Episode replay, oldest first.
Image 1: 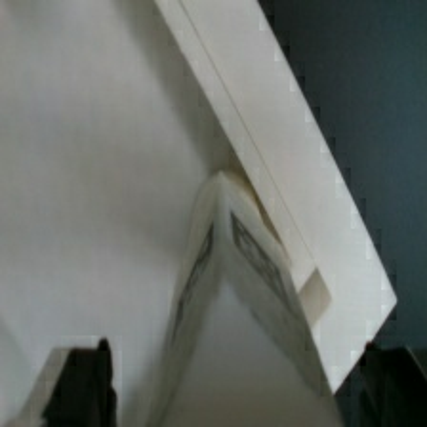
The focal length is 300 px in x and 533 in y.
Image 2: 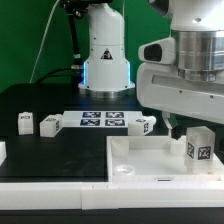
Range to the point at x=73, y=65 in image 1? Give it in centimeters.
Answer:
Roughly 13.7 cm.
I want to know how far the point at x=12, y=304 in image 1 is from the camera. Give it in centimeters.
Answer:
Roughly 15.2 cm.
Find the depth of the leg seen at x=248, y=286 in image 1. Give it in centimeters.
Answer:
Roughly 6.4 cm.
